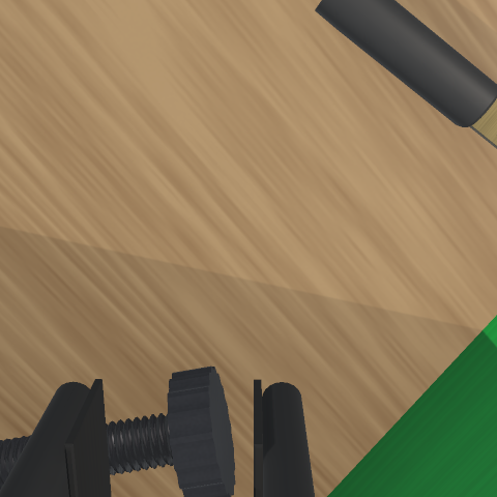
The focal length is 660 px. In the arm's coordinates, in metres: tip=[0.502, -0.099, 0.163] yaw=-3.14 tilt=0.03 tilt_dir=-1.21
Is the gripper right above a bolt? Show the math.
Bolt: pixel (141, 443)
Going straight down, the gripper lands at: (213, 287)
Offset right in the picture: about -0.015 m
Offset up in the picture: about -0.030 m
Picture right, in the arm's axes = (cos(yaw), sin(yaw)) = (cos(-3.14), sin(-3.14)) = (-1.000, -0.002)
Picture up, in the arm's axes = (-sin(yaw), cos(yaw)) = (0.002, -1.000)
Move = offset right * picture right + offset up * picture up = -0.015 * (-1.000, -0.002) + (-0.030) * (0.002, -1.000) = (0.015, 0.030) m
Target = tip + move = (0.502, -0.099) + (0.015, 0.030) = (0.517, -0.069) m
Distance to move = sqrt(0.015^2 + 0.030^2) = 0.034 m
Lined up (within 0.02 m)? 0.034 >= 0.02, so no
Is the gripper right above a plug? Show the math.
Plug: pixel (432, 69)
Going straight down, the gripper lands at: (213, 287)
Offset right in the picture: about 0.044 m
Offset up in the picture: about 0.049 m
Picture right, in the arm's axes = (cos(yaw), sin(yaw)) = (cos(-3.14), sin(-3.14)) = (-1.000, -0.002)
Picture up, in the arm's axes = (-sin(yaw), cos(yaw)) = (0.002, -1.000)
Move = offset right * picture right + offset up * picture up = 0.044 * (-1.000, -0.002) + 0.049 * (0.002, -1.000) = (-0.044, -0.049) m
Target = tip + move = (0.502, -0.099) + (-0.044, -0.049) = (0.458, -0.148) m
Distance to move = sqrt((-0.044)^2 + (-0.049)^2) = 0.066 m
Lined up (within 0.02 m)? 0.066 >= 0.02, so no
